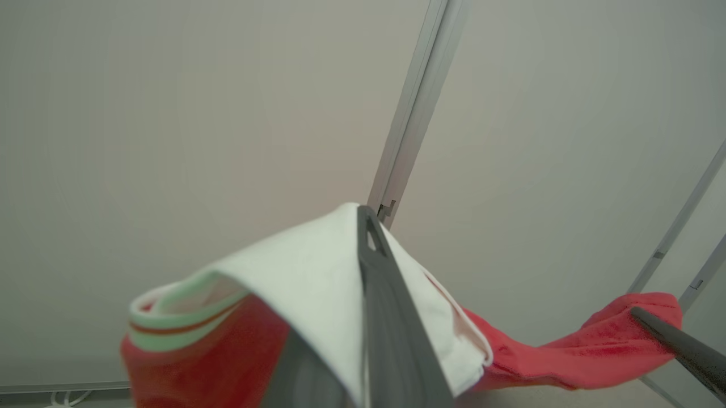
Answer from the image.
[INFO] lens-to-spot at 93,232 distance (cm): 39
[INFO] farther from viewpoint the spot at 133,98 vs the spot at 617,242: spot at 617,242
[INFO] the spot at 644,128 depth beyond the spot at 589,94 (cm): 8
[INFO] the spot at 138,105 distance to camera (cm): 35
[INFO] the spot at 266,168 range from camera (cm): 42
